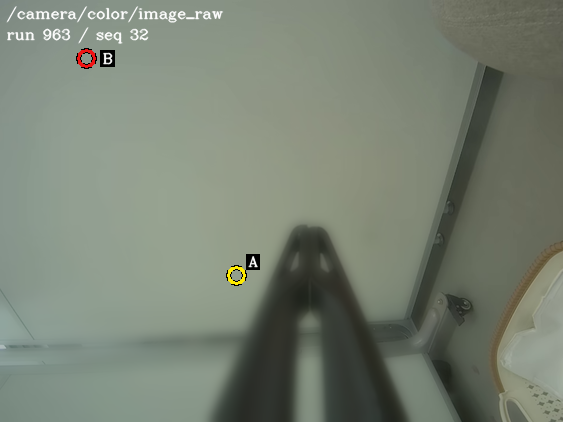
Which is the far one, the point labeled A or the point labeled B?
The point labeled A is further away.
